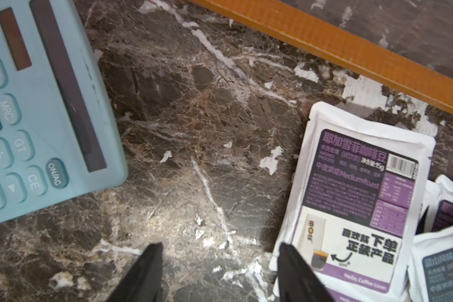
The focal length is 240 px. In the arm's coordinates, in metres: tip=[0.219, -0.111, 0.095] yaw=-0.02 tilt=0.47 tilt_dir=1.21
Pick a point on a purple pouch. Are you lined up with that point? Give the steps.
Purple pouch: at (361, 202)
Where the gripper would land: (201, 192)
Error right in the picture ~ 0.117 m
Error up in the picture ~ -0.007 m
Picture right, in the arm's axes = (cos(yaw), sin(yaw)) = (cos(-0.02), sin(-0.02)) = (1.000, -0.020)
Picture up, in the arm's axes = (-sin(yaw), cos(yaw)) = (0.020, 1.000)
Move = error right * picture right + error up * picture up = 0.117 * (1.000, -0.020) + (-0.007) * (0.020, 1.000) = (0.117, -0.009) m
Target = tip + move = (0.219, -0.111) + (0.117, -0.009) = (0.336, -0.120) m
Distance to move = sqrt(0.117**2 + (-0.009)**2) = 0.117 m
Lined up (within 0.02 m)? 0.117 >= 0.02, so no
